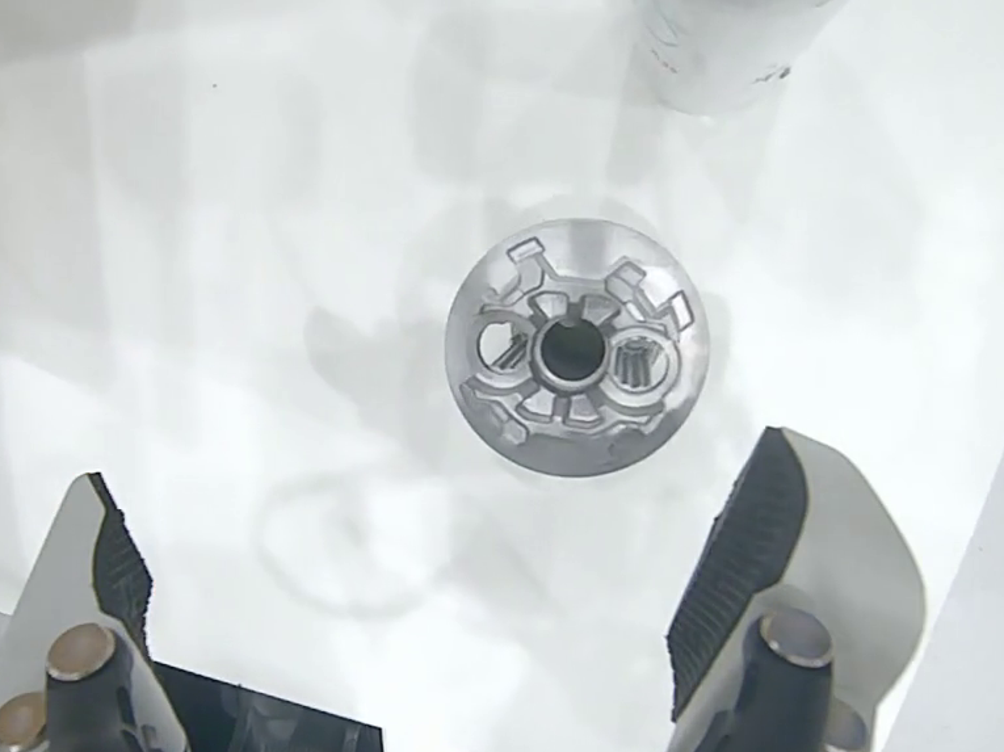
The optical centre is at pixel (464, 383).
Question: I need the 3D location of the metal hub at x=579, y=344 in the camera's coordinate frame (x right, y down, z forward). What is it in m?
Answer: [0.030, -0.014, 0.137]

